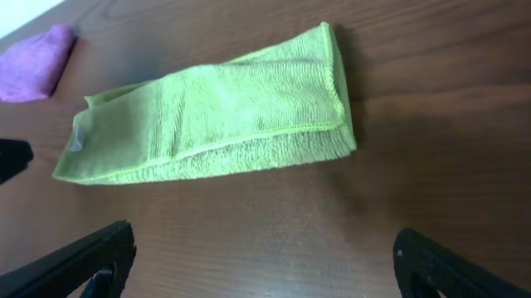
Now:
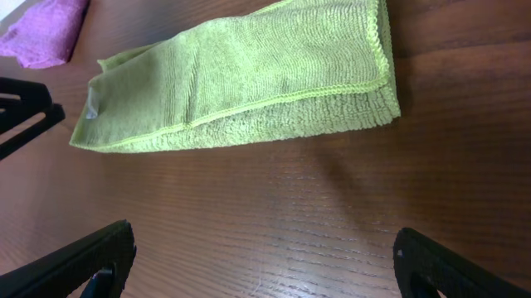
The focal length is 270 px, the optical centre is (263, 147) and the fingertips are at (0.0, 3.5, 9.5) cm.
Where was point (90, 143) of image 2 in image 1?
[74, 176]
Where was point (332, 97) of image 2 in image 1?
[300, 133]
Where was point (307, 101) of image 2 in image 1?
[280, 137]
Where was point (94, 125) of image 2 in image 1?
[78, 158]
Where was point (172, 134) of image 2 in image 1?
[158, 166]
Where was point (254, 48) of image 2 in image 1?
[234, 92]
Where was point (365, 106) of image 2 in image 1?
[327, 141]
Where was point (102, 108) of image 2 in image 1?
[87, 142]
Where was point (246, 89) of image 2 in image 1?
[227, 126]
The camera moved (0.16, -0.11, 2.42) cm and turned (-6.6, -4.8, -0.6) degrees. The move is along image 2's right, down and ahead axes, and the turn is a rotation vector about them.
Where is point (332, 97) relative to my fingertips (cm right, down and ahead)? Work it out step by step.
Match in image 1: (300, 133)
Lens distortion: small
With the camera's turn undone = (300, 133) rotated by (6.6, 4.8, 0.6) degrees = (324, 102)
Disparity in x = 324 - 332 = -8 px, too small to triangulate
Depth ~ 14.8 cm
Right of the camera = (x - centre x) * depth / focal length = (332 - 263) * 14.8 / 270 = 3.8 cm
Down from the camera = (y - centre y) * depth / focal length = (97 - 147) * 14.8 / 270 = -2.7 cm
From the fingertips = (right, down, depth) - fingertips = (3.8, -2.7, 14.8) - (0.0, 3.5, 9.5) = (3.8, -6.2, 5.3) cm
Between the fingers? no
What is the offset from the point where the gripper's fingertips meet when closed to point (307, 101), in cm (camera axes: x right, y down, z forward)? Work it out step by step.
Match in image 1: (280, 137)
Lens distortion: small
With the camera's turn undone = (280, 137) rotated by (6.6, 4.8, 0.6) degrees = (303, 106)
Disparity in y = 106 - 101 = 5 px, too small to triangulate
Depth ~ 15.6 cm
Right of the camera = (x - centre x) * depth / focal length = (307 - 263) * 15.6 / 270 = 2.5 cm
Down from the camera = (y - centre y) * depth / focal length = (101 - 147) * 15.6 / 270 = -2.7 cm
From the fingertips = (right, down, depth) - fingertips = (2.5, -2.7, 15.6) - (0.0, 3.5, 9.5) = (2.5, -6.2, 6.1) cm
Between the fingers? no
